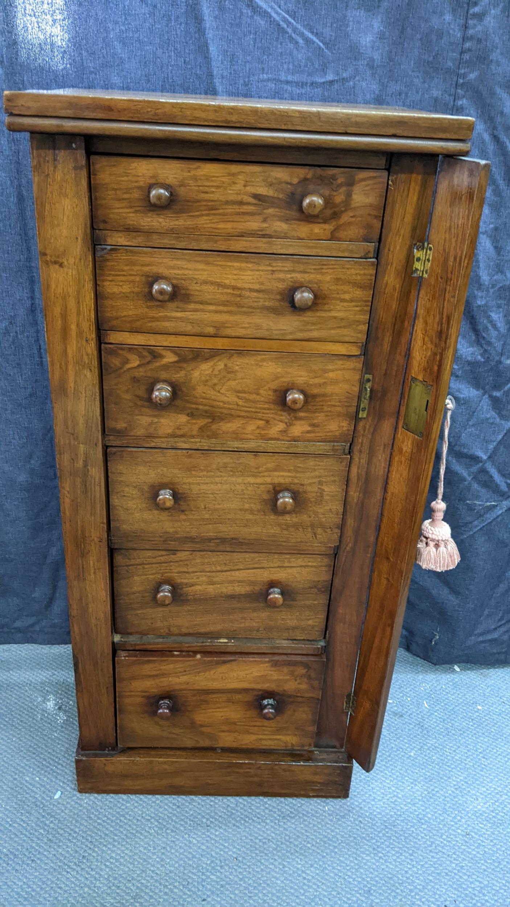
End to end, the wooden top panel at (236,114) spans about 0.57 m.
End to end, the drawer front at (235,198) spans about 0.37 m.
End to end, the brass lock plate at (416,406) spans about 0.08 m.
